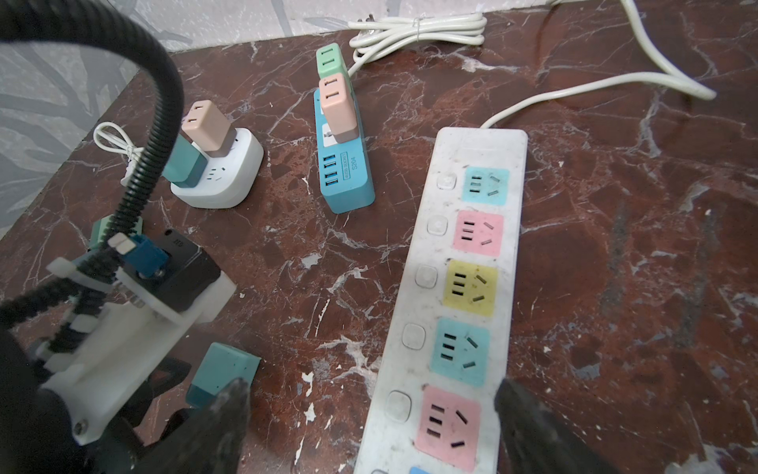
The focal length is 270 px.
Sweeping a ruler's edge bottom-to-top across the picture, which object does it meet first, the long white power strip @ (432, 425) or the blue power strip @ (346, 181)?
The long white power strip.
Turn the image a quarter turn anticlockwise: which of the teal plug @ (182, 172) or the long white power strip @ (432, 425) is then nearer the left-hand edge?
The teal plug.
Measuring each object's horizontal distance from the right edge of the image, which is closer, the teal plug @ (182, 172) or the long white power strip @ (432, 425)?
The long white power strip.
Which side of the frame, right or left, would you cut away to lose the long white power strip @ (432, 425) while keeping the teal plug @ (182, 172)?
Right.
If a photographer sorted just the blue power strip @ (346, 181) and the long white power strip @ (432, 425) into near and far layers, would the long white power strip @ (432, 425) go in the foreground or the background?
The foreground.
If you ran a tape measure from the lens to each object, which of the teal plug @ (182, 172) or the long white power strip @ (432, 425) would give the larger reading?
The teal plug.
